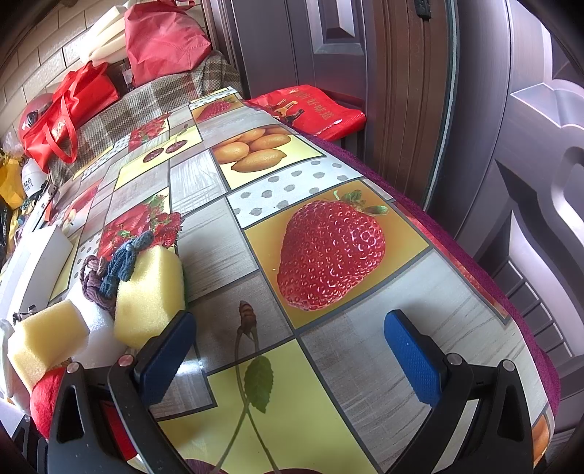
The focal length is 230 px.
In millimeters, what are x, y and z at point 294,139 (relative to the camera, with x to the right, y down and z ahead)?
(5, -121, 235)

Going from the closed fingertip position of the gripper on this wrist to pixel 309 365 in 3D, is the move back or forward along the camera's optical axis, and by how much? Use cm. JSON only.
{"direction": "back", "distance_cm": 2.9}

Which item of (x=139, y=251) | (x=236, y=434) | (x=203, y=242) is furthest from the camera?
(x=203, y=242)

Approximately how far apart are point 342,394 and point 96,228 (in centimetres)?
31.2

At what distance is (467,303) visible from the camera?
0.097 meters

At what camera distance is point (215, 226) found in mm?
166

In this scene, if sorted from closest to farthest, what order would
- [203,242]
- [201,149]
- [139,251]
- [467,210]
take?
[139,251] → [203,242] → [201,149] → [467,210]

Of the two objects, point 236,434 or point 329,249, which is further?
point 329,249

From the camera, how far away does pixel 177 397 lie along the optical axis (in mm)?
94

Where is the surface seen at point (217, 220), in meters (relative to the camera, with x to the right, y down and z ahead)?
(-0.057, -0.021, 0.171)

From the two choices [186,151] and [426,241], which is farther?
[186,151]

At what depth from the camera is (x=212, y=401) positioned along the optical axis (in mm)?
93

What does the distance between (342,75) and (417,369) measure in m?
0.623

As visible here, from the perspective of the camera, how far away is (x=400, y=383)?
86mm

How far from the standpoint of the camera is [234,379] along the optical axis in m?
0.100

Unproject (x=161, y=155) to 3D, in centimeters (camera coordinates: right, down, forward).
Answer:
(-20.0, -14.2, 28.8)

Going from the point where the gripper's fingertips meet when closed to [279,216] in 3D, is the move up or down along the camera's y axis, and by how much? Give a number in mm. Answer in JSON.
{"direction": "up", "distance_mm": 59}

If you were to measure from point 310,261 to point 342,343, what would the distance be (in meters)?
0.052

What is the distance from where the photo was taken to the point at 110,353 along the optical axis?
0.099 m

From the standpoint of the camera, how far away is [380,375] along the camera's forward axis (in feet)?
0.298

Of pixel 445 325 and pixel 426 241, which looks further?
pixel 426 241

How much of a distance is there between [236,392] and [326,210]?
5.03 inches

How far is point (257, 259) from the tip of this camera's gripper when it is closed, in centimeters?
3.8

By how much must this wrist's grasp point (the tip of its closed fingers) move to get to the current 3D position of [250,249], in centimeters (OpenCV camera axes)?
(-2.7, -3.5, 1.8)

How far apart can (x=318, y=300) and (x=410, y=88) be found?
0.280m

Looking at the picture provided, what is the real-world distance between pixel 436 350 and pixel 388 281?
0.055 m

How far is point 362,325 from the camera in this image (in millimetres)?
107
